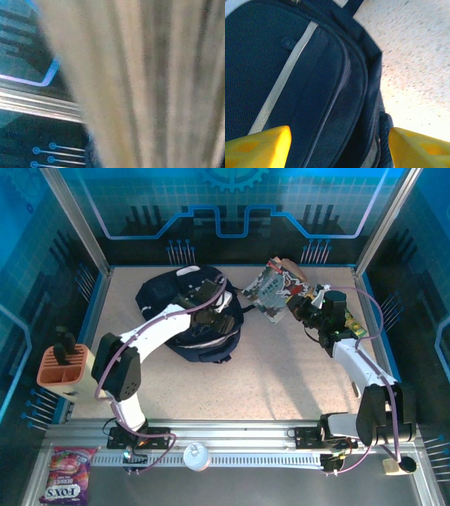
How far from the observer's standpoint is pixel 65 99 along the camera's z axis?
0.936 metres

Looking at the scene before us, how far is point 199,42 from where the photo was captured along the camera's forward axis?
49 millimetres

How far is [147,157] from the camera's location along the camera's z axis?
2.00 inches

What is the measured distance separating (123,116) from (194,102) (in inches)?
0.42

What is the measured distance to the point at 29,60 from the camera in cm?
78.2

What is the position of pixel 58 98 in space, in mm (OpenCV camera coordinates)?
(-137, 38, 928)

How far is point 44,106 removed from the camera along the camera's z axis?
923mm

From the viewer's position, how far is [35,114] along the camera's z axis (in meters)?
0.932

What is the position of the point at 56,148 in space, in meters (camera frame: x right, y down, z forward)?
(-0.144, 0.169, 0.916)

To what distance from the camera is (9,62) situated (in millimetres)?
799

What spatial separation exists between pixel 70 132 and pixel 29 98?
138 millimetres

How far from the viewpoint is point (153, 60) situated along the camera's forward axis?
4.9 cm

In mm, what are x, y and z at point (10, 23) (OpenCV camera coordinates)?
(-183, -110, 674)

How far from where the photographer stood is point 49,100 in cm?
92.5
